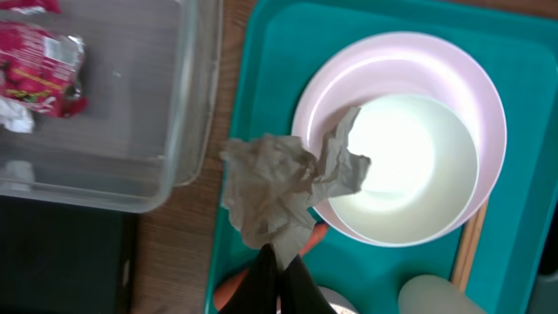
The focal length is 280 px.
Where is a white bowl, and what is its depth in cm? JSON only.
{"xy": [410, 133], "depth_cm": 25.7}
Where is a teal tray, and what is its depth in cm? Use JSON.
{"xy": [301, 30], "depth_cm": 25.6}
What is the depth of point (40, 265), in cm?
27.0
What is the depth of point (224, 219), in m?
0.264
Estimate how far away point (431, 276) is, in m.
0.270
